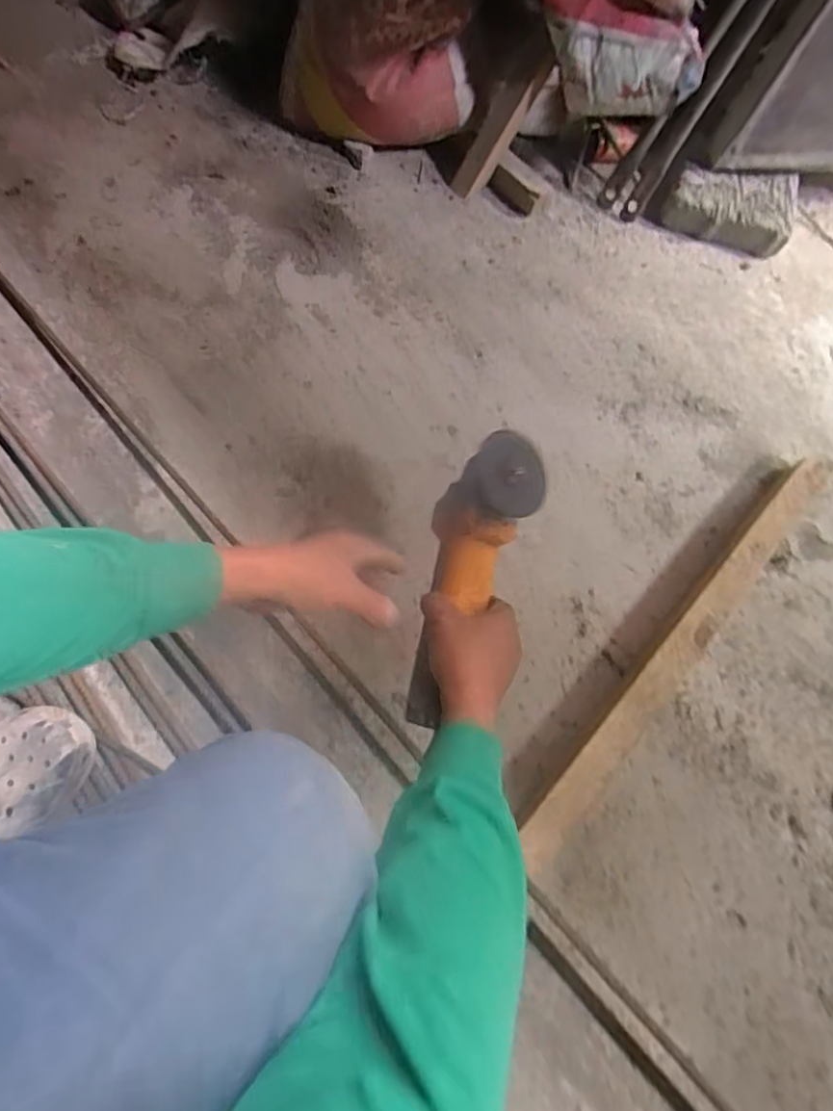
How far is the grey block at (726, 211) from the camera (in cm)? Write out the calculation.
Edges: (658, 203), (796, 219)
True span: about 22.7 cm
Apparent span = sqrt((796 - 658)^2 + (219 - 203)^2) = 139 px
Focal length: about 580 px
Distance = focal length * true span / apparent span = 580 * 22.7 / 139 = 94.7 cm
